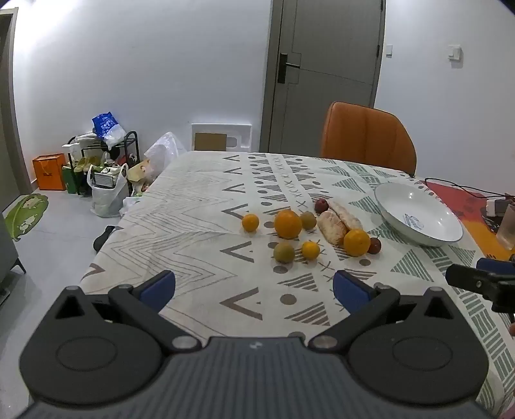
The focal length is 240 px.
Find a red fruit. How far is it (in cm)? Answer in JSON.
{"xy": [321, 205], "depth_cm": 40.6}
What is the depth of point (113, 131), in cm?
155.2
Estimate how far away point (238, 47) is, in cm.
141.7
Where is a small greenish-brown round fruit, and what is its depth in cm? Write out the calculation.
Location: (283, 252)
Endpoints: (273, 252), (294, 252)
Apparent size = 294 - 273 = 21 px
True size ≈ 2.7 cm
Depth = focal length · true size / apparent size = 240 · 2.7 / 21 = 30.9 cm
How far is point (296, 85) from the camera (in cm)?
158.9
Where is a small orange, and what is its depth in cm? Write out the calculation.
Location: (286, 221)
Endpoints: (275, 217), (300, 231)
Apparent size = √((300 - 275)² + (231 - 217)²) = 29 px
True size ≈ 4.1 cm
Depth = focal length · true size / apparent size = 240 · 4.1 / 29 = 33.9 cm
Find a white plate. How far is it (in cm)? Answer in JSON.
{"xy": [415, 214], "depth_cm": 43.6}
